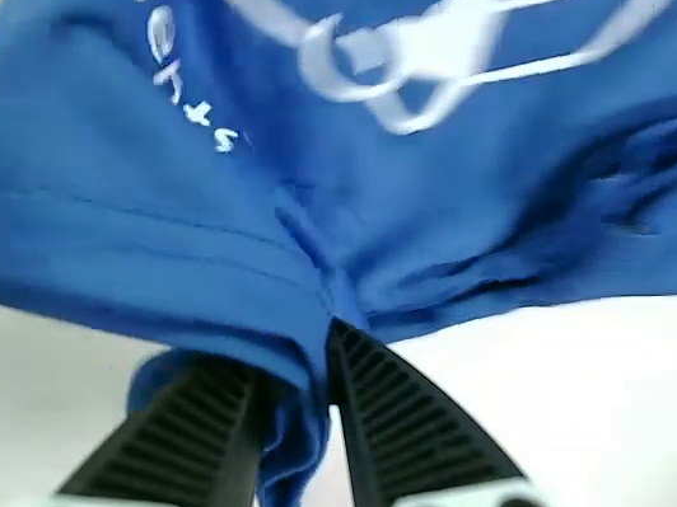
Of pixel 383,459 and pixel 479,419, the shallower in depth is pixel 383,459.
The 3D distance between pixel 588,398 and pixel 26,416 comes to 9 in.
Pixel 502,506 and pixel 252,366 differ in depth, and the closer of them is pixel 502,506.
